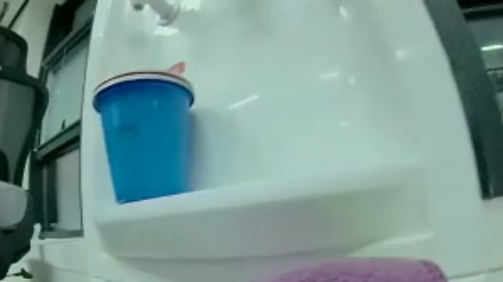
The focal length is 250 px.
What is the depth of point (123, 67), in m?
0.239
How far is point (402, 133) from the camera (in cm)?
11.8
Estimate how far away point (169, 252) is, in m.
0.136
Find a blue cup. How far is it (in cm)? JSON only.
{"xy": [145, 108], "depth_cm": 14.5}
